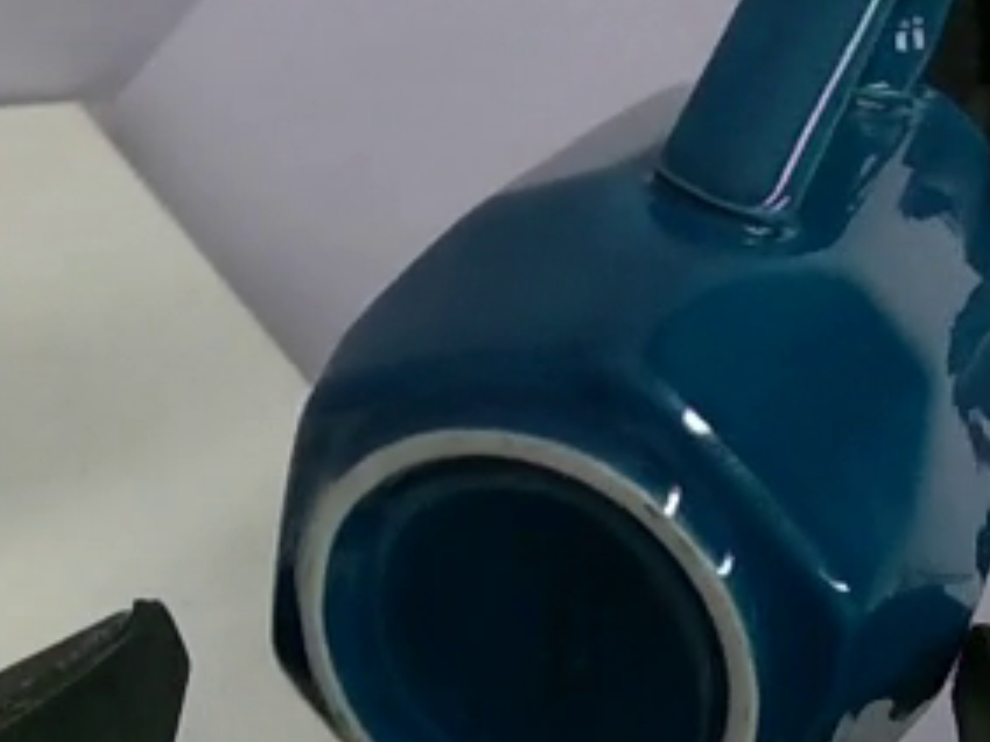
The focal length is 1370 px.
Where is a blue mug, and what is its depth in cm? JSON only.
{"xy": [659, 474], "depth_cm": 10.7}
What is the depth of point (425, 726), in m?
0.125
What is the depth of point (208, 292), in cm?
78.7
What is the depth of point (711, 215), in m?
0.128
